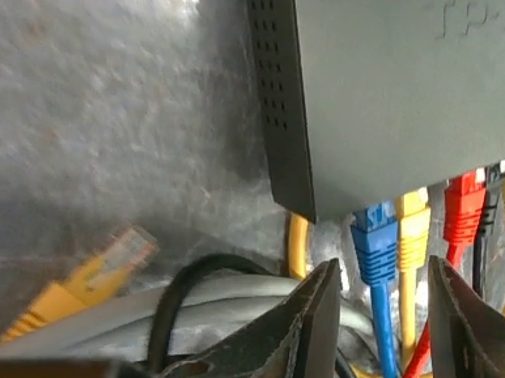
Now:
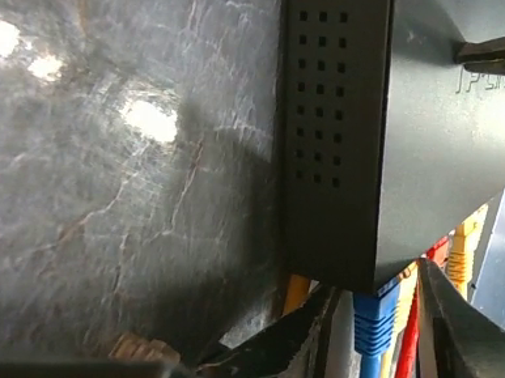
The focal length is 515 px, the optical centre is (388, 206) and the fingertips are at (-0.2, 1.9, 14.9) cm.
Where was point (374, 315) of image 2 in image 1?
[365, 247]
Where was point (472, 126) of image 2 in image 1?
[483, 70]
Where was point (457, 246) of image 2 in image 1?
out of view
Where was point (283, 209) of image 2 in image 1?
[265, 143]
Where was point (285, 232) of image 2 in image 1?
[267, 160]
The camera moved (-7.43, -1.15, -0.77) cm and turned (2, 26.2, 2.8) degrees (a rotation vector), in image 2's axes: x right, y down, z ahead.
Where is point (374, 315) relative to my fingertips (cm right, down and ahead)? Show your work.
Match in image 1: (365, 247)
Lens distortion: small
Corrected for the turn = (365, 247) rotated by (-2, -26.2, -2.8) degrees = (108, 280)
Shift in x = 108 - 374 = -266 px
Pixels from centre = 108 - 388 = -280 px
Depth = (focal length · move right - pixels from centre · move ahead) / shift = (515 · (-7.43) - (-280) · (-0.77)) / (-266) = (-3826.45 - 215.6) / (-266) = -4042.05 / (-266) = 15.2 cm
Right of the camera = (x - centre x) · depth / focal length = (374 - 388) · 15.2 / 515 = -0.4 cm
Down from the camera = (y - centre y) · depth / focal length = (315 - 206) · 15.2 / 515 = 3.2 cm
From the fingertips = (right, down, depth) - fingertips = (-0.4, 3.2, 15.2) - (-0.2, 1.9, 14.9) = (-0.2, 1.3, 0.3) cm
Between the fingers? maybe
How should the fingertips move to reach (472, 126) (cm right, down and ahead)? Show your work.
Match in image 1: (483, 70)
Lens distortion: small
Corrected for the turn = (483, 70) rotated by (-2, -26.2, -2.8) degrees = (236, 88)
Shift in x = 236 - 472 = -236 px
Pixels from centre = 236 - 388 = -152 px
Depth = (focal length · move right - pixels from centre · move ahead) / shift = (515 · (-7.43) - (-152) · (-0.77)) / (-236) = (-3826.45 - 117.04) / (-236) = -3943.49 / (-236) = 16.7 cm
Right of the camera = (x - centre x) · depth / focal length = (472 - 388) · 16.7 / 515 = 2.7 cm
Down from the camera = (y - centre y) · depth / focal length = (126 - 206) · 16.7 / 515 = -2.6 cm
From the fingertips = (right, down, depth) - fingertips = (2.7, -2.6, 16.7) - (-0.2, 1.9, 14.9) = (2.9, -4.5, 1.8) cm
Between the fingers? no
